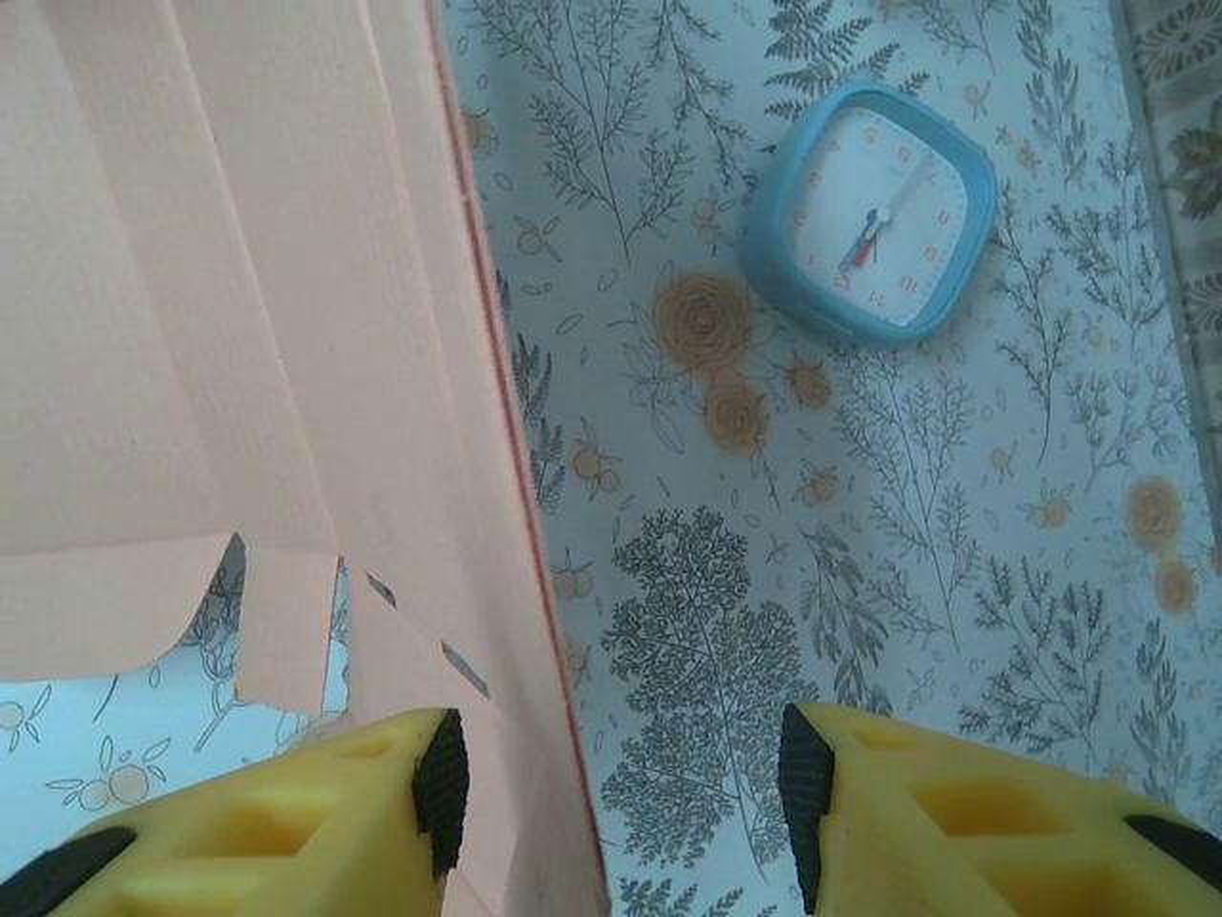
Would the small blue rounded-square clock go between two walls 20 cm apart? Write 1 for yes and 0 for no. 1
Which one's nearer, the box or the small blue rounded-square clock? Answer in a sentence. Between the box and the small blue rounded-square clock, the one that comes first in depth is the box.
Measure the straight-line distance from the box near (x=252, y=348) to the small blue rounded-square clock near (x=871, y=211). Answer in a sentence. The small blue rounded-square clock near (x=871, y=211) lies at a distance from the box near (x=252, y=348) of about 23.5 cm.
